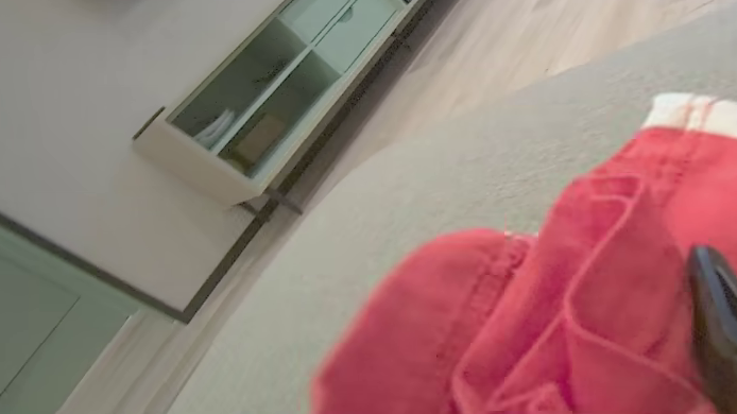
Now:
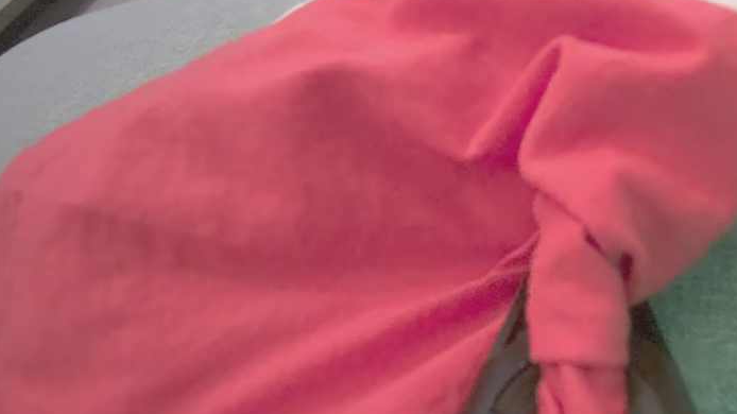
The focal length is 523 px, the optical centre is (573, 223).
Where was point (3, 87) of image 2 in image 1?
[365, 207]
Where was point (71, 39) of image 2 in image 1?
[414, 161]
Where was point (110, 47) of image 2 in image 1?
[461, 164]
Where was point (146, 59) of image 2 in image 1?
[507, 171]
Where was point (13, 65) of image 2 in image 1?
[365, 188]
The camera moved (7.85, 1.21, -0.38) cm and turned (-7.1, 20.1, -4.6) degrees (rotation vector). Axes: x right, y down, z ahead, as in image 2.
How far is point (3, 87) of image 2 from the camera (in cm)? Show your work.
Match in image 1: (365, 207)
Lens distortion: too large to triangulate
Depth ≈ 29.3 cm
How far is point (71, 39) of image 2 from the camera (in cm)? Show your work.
Match in image 1: (414, 161)
Lens distortion: too large to triangulate
Depth ≈ 30.4 cm
